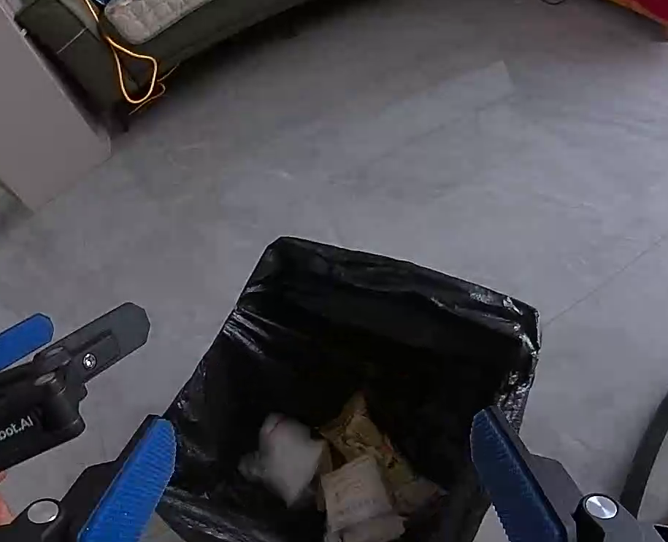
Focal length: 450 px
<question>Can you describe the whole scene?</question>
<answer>A bin lined with a black plastic bag stands on a grey floor, with some crumpled white and brown rubbish inside it. Blue and black gripper fingers reach in from the bottom corners, and another gripper shows at the left edge. In the background there is a dark piece of furniture with a yellow-orange cable hanging beside it.</answer>
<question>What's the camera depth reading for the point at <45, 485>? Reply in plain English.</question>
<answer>In this image, the depth of the point at <45, 485> is roughly 0.677 metres.</answer>
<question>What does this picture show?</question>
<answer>It shows a view down into a black-lined bin holding some rubbish, with blue and black gripper fingers on either side.</answer>
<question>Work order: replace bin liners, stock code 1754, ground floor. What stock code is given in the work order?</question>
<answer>1754</answer>
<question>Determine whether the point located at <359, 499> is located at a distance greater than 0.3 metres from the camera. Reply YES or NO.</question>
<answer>YES</answer>
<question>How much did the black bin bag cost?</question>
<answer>The photo can't tell me that.</answer>
